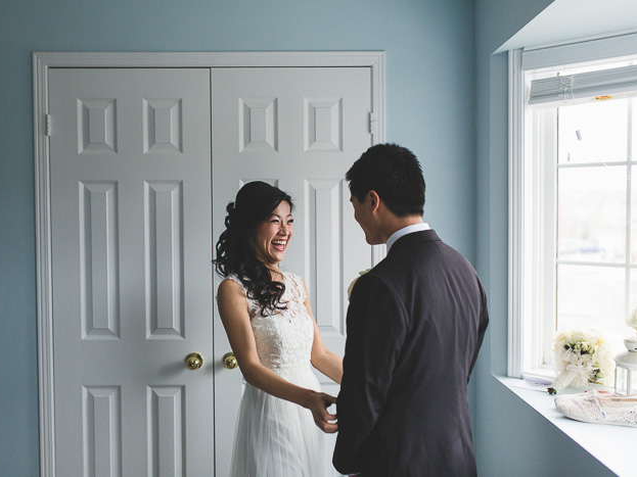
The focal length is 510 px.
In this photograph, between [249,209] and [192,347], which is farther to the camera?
[192,347]

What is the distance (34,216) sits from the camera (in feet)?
7.05

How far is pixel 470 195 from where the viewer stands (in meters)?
2.19

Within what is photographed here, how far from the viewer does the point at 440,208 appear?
2190mm

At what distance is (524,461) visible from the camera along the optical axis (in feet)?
5.96

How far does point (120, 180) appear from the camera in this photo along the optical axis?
2.14m

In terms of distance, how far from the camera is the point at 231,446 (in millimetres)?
2170

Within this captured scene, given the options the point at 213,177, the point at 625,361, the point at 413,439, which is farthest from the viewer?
the point at 213,177

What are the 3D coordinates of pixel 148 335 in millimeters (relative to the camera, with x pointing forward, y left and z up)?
(2163, 722, -413)

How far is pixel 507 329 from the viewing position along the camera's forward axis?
6.60ft

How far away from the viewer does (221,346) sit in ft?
7.09

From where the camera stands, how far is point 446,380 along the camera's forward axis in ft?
4.05

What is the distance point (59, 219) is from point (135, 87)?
2.11 ft

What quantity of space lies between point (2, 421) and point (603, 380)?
7.84ft

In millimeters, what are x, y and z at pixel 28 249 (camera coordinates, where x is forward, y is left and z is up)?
(2155, 1235, -48)

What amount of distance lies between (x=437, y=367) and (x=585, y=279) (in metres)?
1.05

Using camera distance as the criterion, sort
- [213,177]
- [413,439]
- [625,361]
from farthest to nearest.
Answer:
1. [213,177]
2. [625,361]
3. [413,439]

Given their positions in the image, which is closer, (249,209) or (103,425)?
(249,209)

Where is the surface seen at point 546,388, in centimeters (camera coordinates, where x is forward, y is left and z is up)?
(188, -83, -55)

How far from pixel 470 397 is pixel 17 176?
2145 mm

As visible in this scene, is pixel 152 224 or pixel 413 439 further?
pixel 152 224

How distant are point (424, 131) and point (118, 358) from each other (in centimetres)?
162

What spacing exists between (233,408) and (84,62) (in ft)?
5.18
